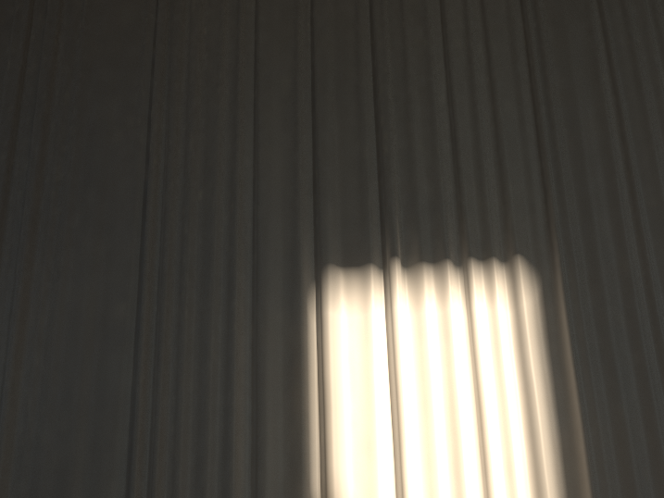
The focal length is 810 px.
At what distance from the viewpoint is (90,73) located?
8.19 meters

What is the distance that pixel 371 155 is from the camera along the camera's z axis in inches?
298

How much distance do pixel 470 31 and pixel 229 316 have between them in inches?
139

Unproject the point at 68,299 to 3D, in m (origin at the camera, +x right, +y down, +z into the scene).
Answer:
(-2.30, 0.43, 7.06)

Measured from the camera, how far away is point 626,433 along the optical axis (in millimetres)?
6216

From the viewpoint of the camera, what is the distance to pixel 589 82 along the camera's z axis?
25.5ft

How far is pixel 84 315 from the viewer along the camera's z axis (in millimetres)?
6946

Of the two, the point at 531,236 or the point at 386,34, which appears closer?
the point at 531,236

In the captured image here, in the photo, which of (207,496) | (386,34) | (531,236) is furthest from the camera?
(386,34)

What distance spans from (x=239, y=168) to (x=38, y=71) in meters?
2.42

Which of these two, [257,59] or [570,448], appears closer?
[570,448]

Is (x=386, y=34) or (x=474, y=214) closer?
(x=474, y=214)

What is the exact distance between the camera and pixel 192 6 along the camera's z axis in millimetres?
8472

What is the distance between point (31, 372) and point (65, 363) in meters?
0.30

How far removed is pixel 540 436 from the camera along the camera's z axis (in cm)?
622

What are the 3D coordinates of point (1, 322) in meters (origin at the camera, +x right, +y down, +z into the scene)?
(-2.90, 0.63, 7.01)

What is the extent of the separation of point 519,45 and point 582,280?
94.4 inches

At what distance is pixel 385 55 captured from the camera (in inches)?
315

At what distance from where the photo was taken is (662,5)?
26.7 feet

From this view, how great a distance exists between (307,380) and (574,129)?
3267mm

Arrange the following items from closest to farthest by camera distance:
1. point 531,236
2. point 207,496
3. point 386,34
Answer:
point 207,496 → point 531,236 → point 386,34

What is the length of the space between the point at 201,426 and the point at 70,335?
1445 mm

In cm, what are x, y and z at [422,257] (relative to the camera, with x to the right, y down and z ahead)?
(77, 8, 704)
